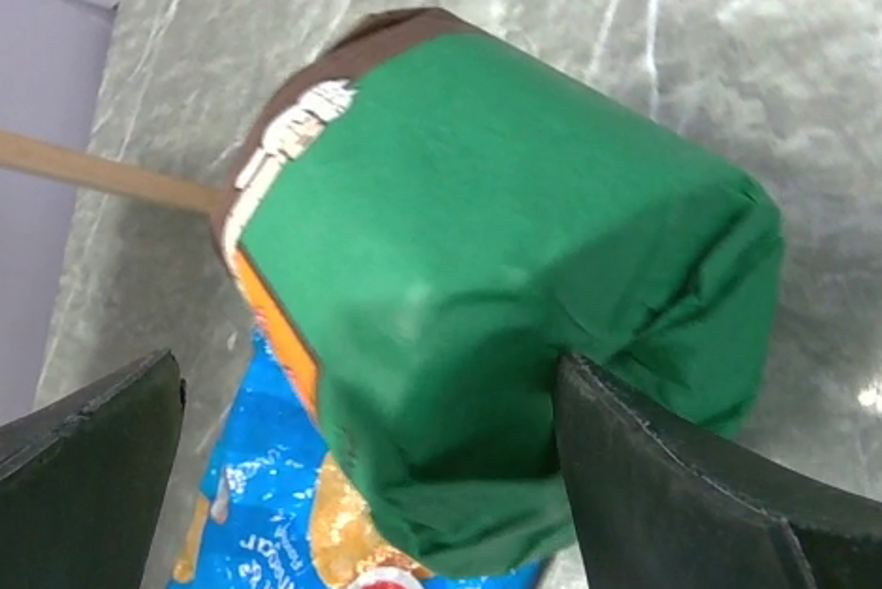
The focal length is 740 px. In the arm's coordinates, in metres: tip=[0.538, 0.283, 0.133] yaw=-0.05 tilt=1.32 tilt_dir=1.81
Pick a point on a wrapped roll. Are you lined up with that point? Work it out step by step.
Wrapped roll: at (499, 341)
Going straight down, the gripper lands at: (364, 370)
Offset right in the image ≈ 0.025 m
Offset up in the image ≈ 0.003 m
Image right, in the arm's axes = (cos(yaw), sin(yaw)) = (cos(-0.05), sin(-0.05)) = (0.999, -0.050)
Image up, in the arm's axes = (-sin(yaw), cos(yaw)) = (0.050, 0.999)
Move = offset right × image right + offset up × image up = 0.025 × (0.999, -0.050) + 0.003 × (0.050, 0.999) = (0.025, 0.002) m
Goal = tip + move = (0.538, 0.283) + (0.025, 0.002) = (0.563, 0.285) m
Distance to move = √(0.025² + 0.002²) = 0.025 m
Lined up (within 0.02 m)? 0.025 ≥ 0.02, so no
